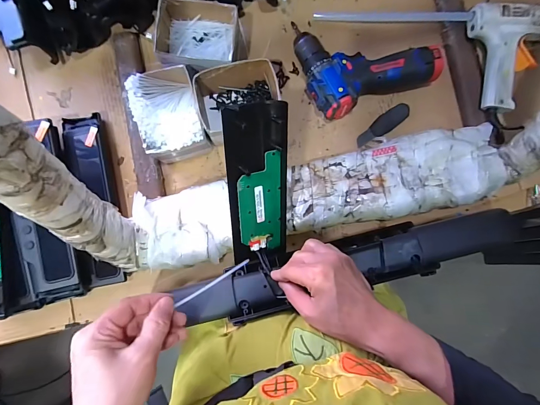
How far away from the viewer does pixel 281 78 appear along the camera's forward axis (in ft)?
1.739

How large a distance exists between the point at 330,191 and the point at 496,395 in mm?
289

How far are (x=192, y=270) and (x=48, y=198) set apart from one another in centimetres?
26.4

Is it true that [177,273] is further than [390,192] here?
Yes

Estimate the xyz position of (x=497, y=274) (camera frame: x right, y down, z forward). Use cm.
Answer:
(112.9, 35.6, 155.1)

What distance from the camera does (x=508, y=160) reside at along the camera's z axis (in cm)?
48.2

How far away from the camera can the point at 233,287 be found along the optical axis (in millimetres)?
371

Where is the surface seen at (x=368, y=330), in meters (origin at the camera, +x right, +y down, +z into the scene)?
(0.093, 0.121, 0.294)

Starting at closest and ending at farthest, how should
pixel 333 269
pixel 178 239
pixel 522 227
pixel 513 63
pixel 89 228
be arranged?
pixel 333 269 → pixel 89 228 → pixel 178 239 → pixel 513 63 → pixel 522 227

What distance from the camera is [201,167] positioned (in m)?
0.525

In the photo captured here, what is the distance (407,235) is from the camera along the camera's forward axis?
377 mm

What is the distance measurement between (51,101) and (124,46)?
157 millimetres

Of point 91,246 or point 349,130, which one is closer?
point 91,246

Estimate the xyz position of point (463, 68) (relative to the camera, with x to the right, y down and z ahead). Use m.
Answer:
(0.324, -0.224, 0.523)

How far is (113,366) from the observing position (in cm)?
24.7

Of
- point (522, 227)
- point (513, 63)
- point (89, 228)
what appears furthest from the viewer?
point (522, 227)

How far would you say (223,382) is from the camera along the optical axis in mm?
306

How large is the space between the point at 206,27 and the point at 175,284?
16.17 inches

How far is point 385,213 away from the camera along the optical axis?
462 millimetres

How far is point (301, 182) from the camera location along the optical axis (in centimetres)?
48.2

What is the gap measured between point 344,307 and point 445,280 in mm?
1693

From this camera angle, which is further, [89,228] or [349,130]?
[349,130]

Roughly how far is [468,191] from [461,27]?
0.280m
